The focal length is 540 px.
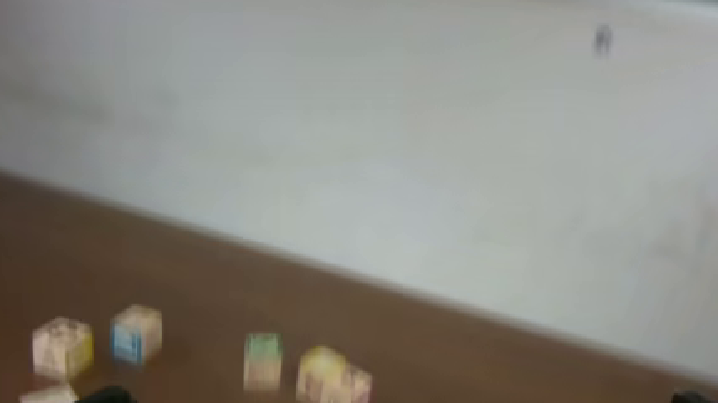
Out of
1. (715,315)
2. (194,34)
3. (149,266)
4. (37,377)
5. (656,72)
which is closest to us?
(37,377)

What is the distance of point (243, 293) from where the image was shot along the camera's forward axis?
61.9 centimetres

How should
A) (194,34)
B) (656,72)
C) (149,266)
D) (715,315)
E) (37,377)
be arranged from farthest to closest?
1. (194,34)
2. (149,266)
3. (715,315)
4. (656,72)
5. (37,377)

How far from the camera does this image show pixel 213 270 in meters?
0.66

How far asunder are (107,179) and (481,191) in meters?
0.54

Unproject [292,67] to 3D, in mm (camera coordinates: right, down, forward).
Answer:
(-79, -161, 667)

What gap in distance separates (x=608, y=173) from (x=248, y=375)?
1.359ft

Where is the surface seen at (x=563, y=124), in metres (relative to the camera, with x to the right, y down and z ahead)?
(0.219, -0.082, 0.569)

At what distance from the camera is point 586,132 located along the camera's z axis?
56.2 centimetres

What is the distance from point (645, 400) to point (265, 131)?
531 mm

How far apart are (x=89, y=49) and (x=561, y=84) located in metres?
0.62

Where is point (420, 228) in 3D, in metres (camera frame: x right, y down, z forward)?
(0.077, 0.033, 0.658)

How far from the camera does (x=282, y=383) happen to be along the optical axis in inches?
18.76

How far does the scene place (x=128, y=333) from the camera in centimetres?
47.5

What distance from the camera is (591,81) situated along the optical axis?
1.799 ft

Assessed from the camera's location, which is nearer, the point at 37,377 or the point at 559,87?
the point at 37,377

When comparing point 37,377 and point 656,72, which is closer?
point 37,377

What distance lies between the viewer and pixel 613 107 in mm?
547

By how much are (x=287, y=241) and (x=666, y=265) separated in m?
0.46

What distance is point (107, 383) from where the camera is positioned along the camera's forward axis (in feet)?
1.47

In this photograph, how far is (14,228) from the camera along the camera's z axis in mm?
699

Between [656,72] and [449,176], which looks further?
[449,176]

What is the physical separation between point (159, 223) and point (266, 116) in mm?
225
